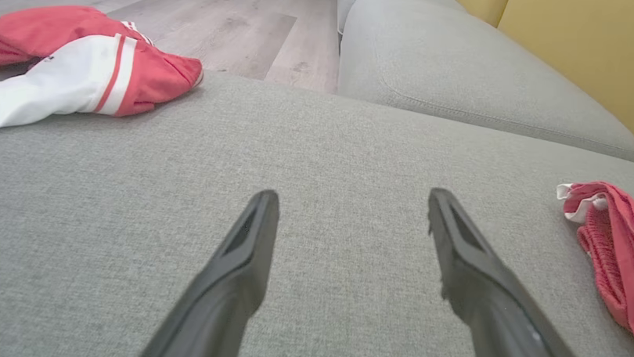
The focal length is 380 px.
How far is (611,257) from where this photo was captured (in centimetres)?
23.8

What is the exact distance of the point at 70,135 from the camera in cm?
28.4

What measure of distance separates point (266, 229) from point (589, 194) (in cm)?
27.8

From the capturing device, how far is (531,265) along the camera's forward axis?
0.25 metres

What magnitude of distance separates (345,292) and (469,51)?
777 mm

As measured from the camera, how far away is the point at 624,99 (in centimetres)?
78.2

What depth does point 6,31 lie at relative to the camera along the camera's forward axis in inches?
13.30

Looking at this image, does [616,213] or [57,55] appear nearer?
[616,213]

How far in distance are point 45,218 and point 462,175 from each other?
0.971 ft

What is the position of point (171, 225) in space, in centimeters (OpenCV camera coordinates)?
(-8.4, 2.7, 23.0)

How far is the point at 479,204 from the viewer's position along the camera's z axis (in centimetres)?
29.4

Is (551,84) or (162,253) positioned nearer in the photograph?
(162,253)

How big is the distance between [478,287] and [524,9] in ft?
5.23

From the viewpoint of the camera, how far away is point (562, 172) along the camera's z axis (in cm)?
37.3

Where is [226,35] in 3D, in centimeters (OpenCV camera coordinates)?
(-40.0, -63.9, 173.0)

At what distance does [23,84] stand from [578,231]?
440 millimetres

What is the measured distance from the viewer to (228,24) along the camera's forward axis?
1880mm

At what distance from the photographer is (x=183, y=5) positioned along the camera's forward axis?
201.1cm

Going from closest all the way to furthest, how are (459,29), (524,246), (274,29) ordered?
(524,246) < (459,29) < (274,29)

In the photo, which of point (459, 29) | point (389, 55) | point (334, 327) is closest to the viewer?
point (334, 327)

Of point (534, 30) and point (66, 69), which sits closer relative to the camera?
point (66, 69)

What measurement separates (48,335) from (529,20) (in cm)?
153.1

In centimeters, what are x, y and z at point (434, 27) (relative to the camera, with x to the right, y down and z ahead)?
(31.0, -40.0, 98.0)
